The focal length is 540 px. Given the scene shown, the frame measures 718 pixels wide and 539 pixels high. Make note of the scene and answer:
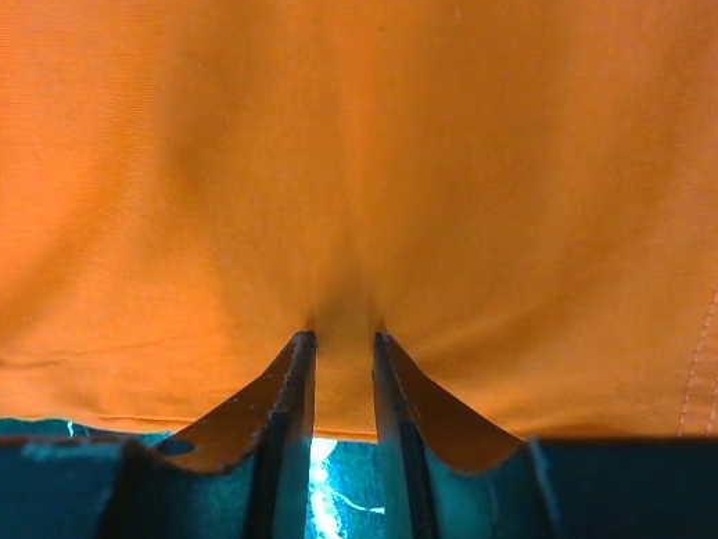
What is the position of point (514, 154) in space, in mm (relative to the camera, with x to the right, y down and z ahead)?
(36, -26, 126)

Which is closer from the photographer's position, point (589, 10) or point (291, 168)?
point (589, 10)

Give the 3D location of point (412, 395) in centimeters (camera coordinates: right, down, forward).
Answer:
(1.0, 2.3, 9.9)

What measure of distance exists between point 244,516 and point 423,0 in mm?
103

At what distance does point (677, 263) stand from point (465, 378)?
0.061 metres

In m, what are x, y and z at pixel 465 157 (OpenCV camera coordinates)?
(0.025, -0.026, 0.127)

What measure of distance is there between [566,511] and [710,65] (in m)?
0.114

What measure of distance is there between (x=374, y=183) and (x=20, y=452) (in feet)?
0.352

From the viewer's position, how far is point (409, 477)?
0.086m

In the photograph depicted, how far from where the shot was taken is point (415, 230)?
5.39 inches

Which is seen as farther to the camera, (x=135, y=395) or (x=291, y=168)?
(x=135, y=395)

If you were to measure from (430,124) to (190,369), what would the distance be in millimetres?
101

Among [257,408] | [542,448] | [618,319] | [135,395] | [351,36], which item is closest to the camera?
[542,448]

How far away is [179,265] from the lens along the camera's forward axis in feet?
0.488

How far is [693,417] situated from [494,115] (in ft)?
0.336

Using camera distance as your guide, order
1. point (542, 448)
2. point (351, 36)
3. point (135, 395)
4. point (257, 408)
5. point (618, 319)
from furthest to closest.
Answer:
point (135, 395) > point (618, 319) > point (351, 36) > point (257, 408) > point (542, 448)

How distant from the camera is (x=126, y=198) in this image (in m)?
0.142

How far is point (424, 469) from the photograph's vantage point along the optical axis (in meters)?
0.072

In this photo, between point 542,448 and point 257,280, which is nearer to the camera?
point 542,448

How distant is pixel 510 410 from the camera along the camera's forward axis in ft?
0.518

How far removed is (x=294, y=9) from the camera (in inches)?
4.62

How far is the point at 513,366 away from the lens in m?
0.151

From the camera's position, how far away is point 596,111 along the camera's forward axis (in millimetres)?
120
